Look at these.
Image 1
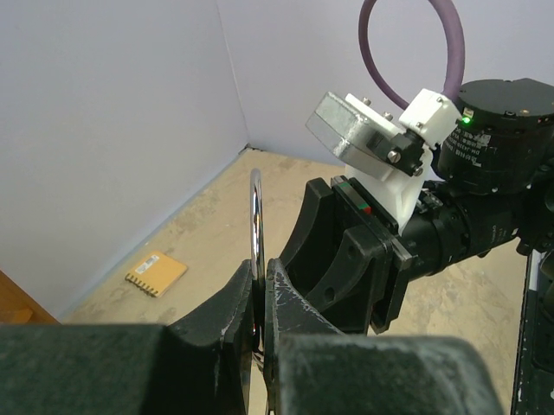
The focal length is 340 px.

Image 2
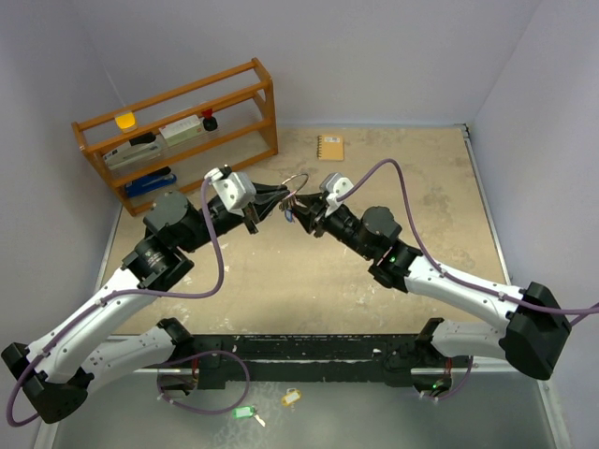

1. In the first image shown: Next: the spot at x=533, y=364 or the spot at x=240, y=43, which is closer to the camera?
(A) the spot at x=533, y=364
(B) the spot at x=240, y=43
A
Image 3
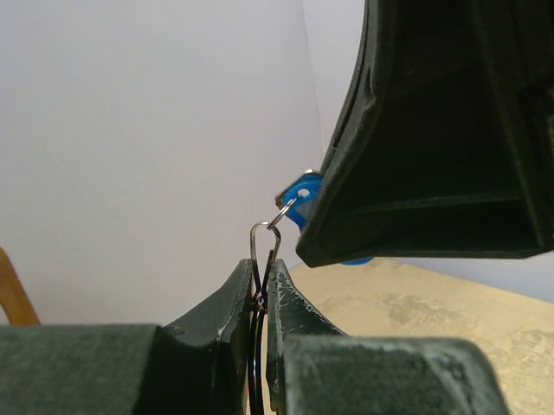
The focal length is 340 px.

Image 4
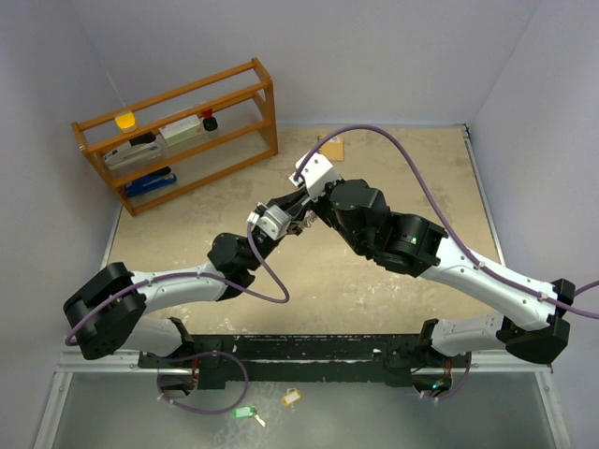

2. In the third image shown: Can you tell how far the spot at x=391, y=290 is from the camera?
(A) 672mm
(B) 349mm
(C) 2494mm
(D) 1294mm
A
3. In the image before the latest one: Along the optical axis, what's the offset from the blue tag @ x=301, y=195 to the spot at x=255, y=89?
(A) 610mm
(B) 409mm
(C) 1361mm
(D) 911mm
A
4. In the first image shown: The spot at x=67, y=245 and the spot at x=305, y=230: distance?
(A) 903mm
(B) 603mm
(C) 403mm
B
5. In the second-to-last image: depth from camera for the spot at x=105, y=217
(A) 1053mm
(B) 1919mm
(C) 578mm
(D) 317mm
C
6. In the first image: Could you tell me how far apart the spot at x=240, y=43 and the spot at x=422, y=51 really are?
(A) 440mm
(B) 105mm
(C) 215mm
A
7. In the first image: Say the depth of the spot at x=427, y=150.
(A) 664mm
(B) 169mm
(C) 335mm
B
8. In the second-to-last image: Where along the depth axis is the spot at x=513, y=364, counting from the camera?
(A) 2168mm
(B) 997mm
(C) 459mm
C
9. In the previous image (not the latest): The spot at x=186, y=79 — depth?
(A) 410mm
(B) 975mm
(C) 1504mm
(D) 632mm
D
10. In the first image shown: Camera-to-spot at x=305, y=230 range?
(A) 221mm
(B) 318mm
A
